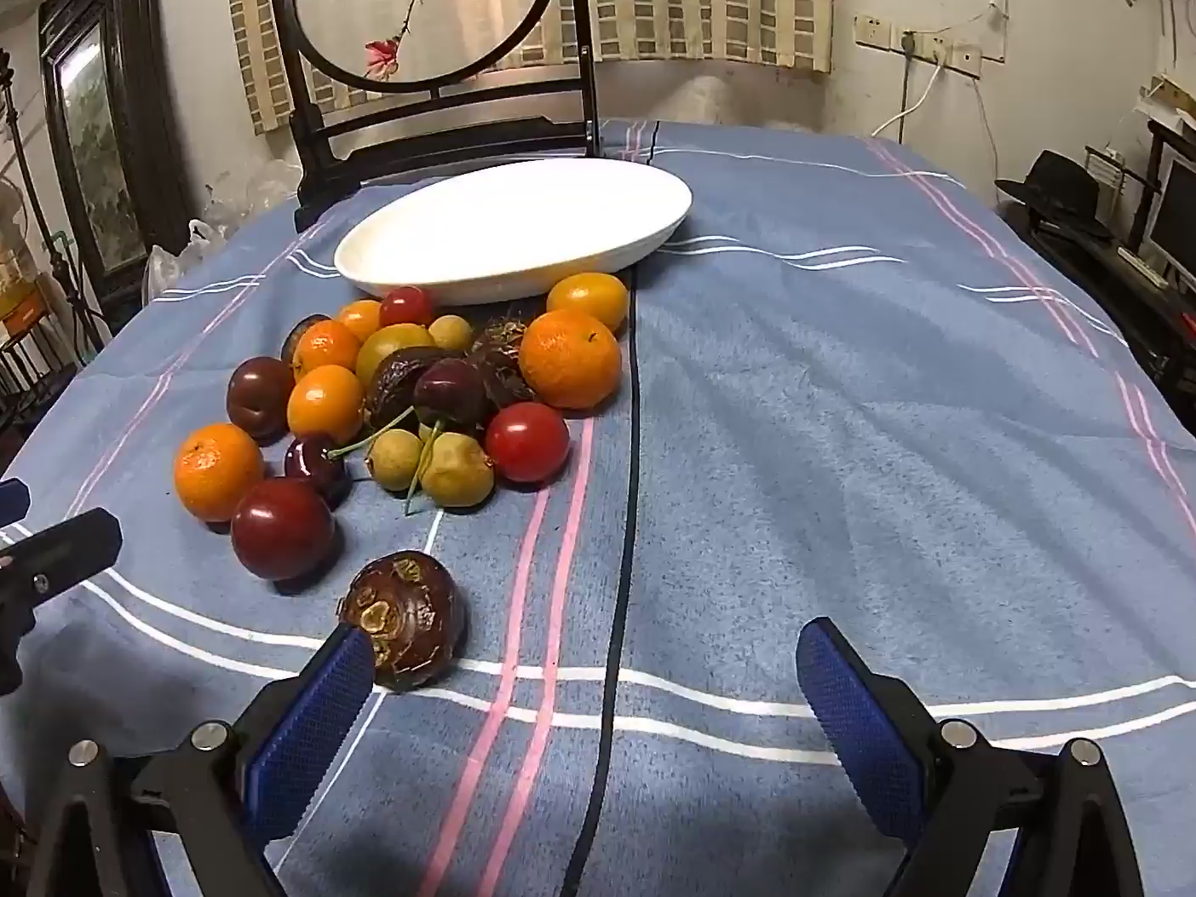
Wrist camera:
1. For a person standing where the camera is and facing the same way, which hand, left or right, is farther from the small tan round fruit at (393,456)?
Right.
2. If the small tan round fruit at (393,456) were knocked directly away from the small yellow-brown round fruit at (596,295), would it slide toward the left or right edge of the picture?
Left.
